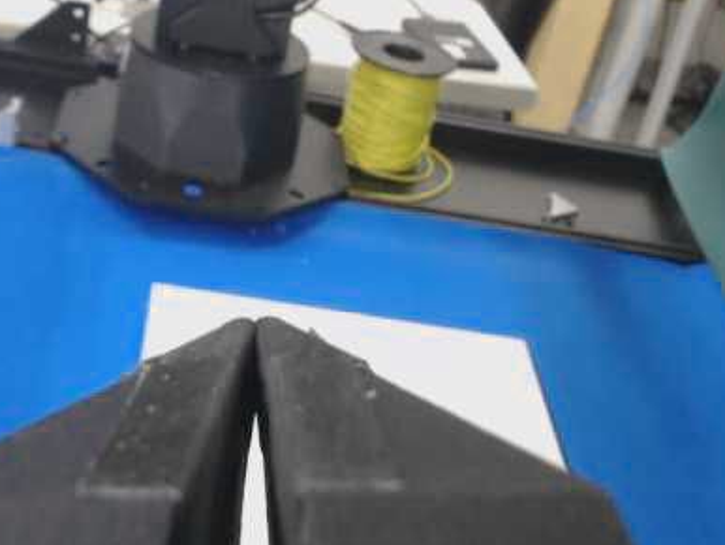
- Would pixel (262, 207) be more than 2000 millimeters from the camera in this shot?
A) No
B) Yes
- A
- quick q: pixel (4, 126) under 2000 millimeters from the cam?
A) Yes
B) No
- A
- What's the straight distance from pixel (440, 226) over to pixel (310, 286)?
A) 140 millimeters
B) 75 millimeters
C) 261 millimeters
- A
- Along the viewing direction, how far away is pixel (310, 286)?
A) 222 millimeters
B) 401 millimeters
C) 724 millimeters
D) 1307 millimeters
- C
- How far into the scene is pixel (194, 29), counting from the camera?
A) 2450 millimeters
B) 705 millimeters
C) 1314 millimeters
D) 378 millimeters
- B
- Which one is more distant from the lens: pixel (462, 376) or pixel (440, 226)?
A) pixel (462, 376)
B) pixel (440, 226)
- B
